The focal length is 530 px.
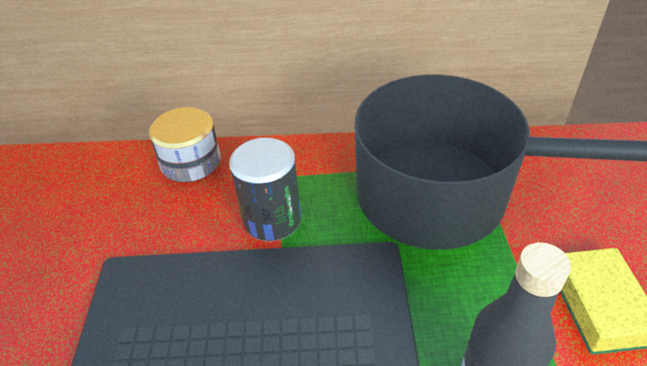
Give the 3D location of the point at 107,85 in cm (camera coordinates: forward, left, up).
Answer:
(105.5, 42.9, 19.4)

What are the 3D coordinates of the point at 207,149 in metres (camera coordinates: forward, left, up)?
(0.708, 0.155, 0.044)

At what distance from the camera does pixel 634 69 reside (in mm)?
2360

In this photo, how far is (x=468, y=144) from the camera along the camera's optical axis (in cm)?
73.6

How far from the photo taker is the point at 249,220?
2.064ft

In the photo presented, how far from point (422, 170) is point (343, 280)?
21.2 centimetres

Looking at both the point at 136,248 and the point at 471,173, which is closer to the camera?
the point at 136,248

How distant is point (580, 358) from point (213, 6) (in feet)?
2.555

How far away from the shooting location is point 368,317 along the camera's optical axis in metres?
0.558

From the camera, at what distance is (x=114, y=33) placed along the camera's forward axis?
3.194ft

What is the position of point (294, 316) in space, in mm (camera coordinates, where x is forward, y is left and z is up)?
(563, 30, -142)

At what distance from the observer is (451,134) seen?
742 mm

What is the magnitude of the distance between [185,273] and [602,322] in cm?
44.1

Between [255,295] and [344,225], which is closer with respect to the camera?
[255,295]

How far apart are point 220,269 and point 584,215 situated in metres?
0.449

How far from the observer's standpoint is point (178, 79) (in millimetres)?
1045

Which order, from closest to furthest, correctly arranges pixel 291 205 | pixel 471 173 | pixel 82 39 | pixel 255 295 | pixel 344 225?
pixel 255 295 → pixel 291 205 → pixel 344 225 → pixel 471 173 → pixel 82 39

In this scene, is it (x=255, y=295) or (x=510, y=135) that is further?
(x=510, y=135)

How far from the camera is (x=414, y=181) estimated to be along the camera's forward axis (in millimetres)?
557

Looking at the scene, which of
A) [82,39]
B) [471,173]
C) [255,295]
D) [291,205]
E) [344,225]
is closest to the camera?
[255,295]

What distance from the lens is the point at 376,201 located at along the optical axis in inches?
24.57

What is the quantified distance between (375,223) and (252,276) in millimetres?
164

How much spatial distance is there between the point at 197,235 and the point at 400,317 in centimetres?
27.3
